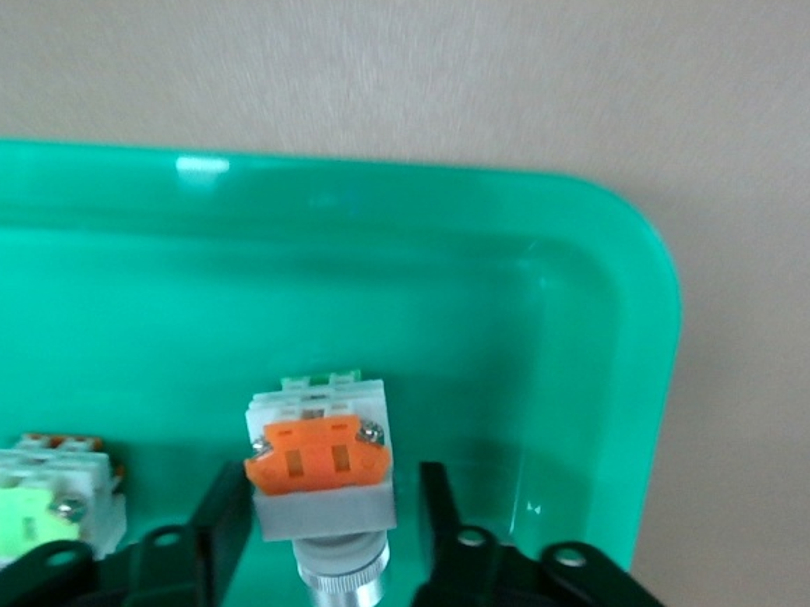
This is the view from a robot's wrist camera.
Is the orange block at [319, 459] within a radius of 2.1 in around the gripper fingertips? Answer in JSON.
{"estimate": true}
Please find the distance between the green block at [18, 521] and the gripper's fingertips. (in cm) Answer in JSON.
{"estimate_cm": 8.6}
